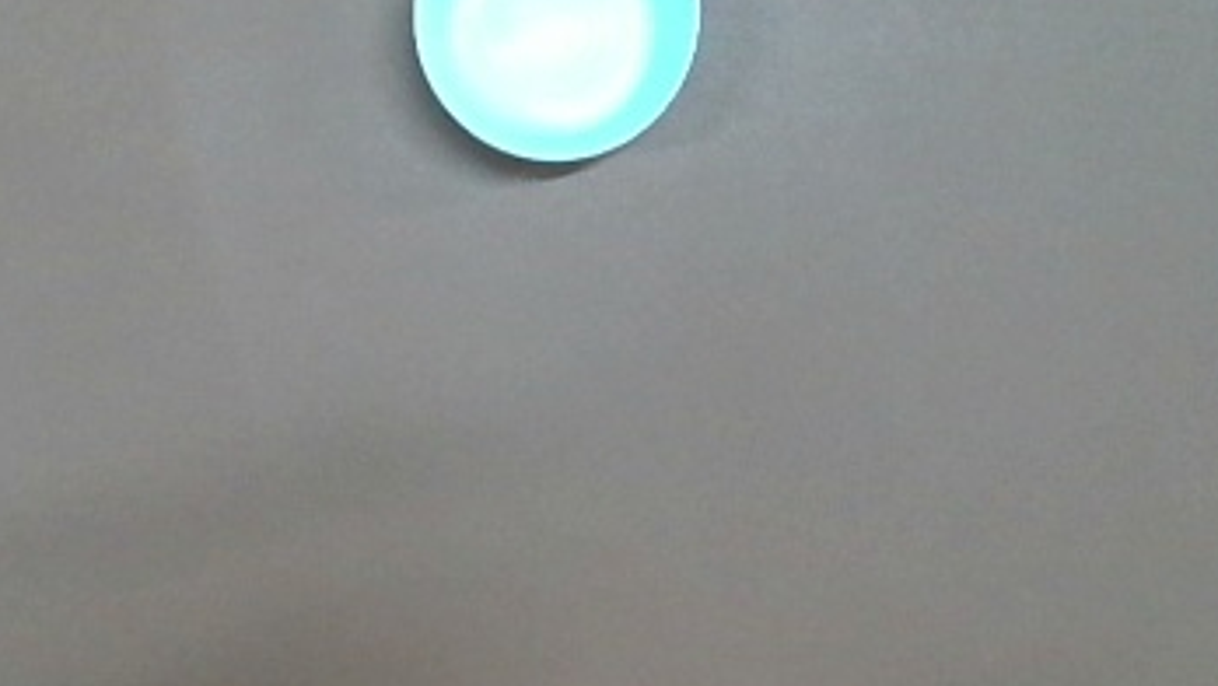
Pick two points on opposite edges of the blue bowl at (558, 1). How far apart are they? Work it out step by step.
Actual size ≈ 12.2 cm
Opposite edges: (414, 15), (698, 15)
Apparent size = 698 − 414 = 284 px
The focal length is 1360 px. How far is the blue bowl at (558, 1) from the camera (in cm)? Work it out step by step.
Depth = focal length × actual size ÷ apparent size = 1360 × 12.2 ÷ 284 = 58.4 cm
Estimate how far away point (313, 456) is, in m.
0.636
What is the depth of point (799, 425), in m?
0.630
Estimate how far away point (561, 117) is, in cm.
60.8
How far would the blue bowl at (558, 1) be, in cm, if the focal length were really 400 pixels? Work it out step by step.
Depth = focal length × actual size ÷ apparent size = 400 × 12.2 ÷ 284 = 17.2 cm
